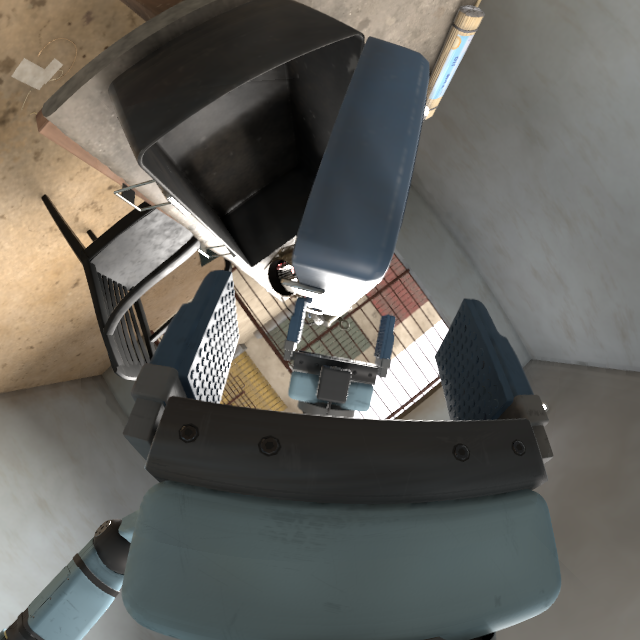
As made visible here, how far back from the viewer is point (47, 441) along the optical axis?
1.608m

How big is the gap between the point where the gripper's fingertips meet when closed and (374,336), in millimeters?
8880

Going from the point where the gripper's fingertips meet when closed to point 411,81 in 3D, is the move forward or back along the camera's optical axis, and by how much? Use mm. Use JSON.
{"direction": "forward", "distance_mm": 35}

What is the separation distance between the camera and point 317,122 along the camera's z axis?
36.2cm

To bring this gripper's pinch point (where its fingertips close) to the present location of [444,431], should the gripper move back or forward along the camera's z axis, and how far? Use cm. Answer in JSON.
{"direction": "back", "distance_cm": 6.5}

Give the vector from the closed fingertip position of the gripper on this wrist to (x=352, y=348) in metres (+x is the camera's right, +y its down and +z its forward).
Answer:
(0.921, 0.819, 8.655)

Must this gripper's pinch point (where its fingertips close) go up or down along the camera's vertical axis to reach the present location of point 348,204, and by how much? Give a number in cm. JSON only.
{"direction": "up", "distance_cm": 6.3}

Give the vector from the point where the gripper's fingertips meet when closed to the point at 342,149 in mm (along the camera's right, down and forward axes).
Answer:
(2, -100, 31)

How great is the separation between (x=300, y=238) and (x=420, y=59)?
7.07 inches

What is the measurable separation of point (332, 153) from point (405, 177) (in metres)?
0.046

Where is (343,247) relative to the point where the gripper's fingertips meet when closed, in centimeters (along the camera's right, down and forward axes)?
(0.1, -3.8, 3.0)

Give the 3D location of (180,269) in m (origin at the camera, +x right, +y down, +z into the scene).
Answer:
(-1.110, -0.402, 2.260)

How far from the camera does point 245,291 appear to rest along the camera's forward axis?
4172 millimetres

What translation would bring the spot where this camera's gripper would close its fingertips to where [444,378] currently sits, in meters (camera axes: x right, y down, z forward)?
(0.045, 0.027, -0.001)

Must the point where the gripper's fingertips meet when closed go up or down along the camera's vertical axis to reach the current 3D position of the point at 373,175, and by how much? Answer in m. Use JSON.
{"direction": "up", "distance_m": 0.083}

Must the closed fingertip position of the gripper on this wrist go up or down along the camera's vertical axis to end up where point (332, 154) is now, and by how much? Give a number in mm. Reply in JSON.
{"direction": "up", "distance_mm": 96}

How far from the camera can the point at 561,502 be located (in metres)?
1.169

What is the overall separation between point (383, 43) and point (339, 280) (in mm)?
194

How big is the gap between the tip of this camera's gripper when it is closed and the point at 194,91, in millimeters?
194

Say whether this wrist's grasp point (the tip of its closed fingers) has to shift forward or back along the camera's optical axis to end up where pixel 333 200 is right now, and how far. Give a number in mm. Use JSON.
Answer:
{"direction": "forward", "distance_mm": 30}
